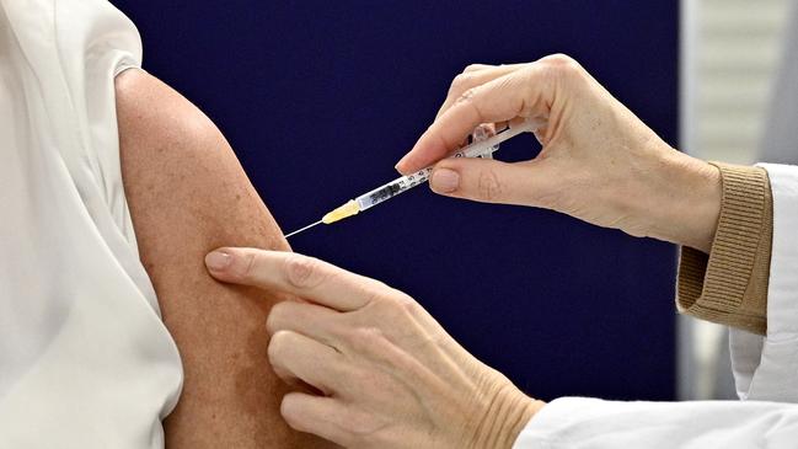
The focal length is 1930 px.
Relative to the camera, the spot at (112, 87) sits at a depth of 84.6 centimeters.
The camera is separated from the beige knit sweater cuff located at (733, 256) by 95.0 centimeters.
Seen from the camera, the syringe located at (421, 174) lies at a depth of 91.1 centimeters.
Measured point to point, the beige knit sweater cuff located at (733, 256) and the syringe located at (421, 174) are 16.4 centimeters apart.
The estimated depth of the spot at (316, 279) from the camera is 85.0 centimeters.
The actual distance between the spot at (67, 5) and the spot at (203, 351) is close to 16.3 centimeters.
